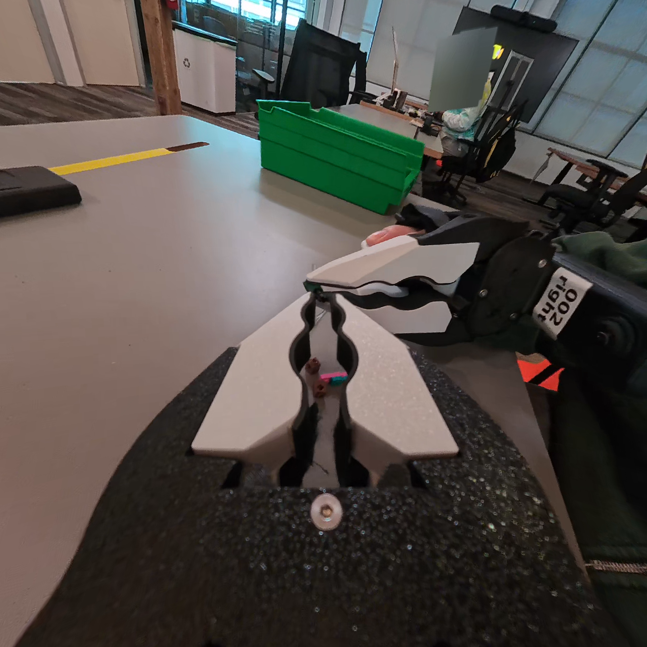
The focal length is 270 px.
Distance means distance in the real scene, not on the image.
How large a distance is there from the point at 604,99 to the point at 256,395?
25.000ft

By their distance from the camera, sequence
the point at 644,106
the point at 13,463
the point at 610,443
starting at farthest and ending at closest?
the point at 644,106 > the point at 610,443 > the point at 13,463

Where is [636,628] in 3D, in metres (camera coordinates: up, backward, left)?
(-0.162, -0.144, -0.167)

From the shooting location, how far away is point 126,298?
0.738ft

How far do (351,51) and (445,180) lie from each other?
177.3cm

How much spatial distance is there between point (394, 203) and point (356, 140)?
4.59 inches

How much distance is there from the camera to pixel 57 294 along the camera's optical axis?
0.211 meters

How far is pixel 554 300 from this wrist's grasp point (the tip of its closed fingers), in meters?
0.151

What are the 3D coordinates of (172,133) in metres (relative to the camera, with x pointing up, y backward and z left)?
(0.393, -0.561, 0.313)

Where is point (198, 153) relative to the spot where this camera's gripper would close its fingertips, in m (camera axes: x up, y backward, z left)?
(0.307, -0.362, 0.237)

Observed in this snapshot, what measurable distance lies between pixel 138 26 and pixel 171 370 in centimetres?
576.6

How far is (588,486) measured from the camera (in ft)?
0.631

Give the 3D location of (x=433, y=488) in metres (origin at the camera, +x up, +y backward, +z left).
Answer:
(-0.035, -0.057, -0.023)

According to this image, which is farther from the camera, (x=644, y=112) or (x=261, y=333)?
(x=644, y=112)

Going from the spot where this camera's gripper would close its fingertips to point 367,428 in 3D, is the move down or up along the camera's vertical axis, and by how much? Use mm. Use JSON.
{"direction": "down", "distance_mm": 42}

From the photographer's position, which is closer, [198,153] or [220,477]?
[220,477]

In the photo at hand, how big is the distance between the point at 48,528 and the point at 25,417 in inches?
2.50

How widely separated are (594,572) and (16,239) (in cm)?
50.0

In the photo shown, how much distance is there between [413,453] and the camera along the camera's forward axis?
6.3 cm

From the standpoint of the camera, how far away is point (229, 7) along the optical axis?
409.0 centimetres

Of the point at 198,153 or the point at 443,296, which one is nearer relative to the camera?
the point at 443,296

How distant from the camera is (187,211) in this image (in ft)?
1.150

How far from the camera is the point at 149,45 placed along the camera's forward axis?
257.5 centimetres

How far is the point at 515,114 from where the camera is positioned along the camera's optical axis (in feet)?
8.078

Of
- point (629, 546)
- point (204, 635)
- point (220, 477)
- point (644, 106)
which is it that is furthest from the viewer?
point (644, 106)

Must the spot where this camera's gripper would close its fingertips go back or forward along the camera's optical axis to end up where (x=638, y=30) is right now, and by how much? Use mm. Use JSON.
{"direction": "forward", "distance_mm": 3945}

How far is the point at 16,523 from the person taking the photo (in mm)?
119
